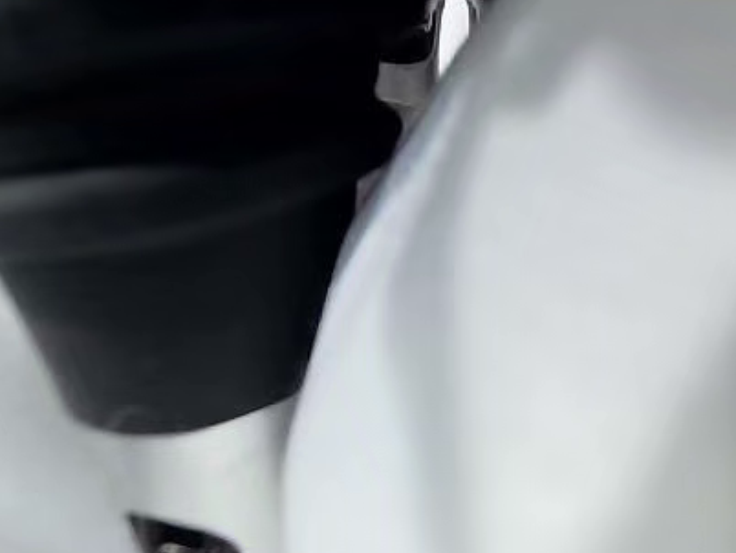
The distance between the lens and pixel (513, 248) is 7 centimeters.
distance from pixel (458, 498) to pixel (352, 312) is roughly 3 centimeters
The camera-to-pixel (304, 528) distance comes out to 7 centimeters.
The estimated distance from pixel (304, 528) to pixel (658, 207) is 6 centimeters.
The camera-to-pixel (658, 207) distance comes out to 6 centimeters.
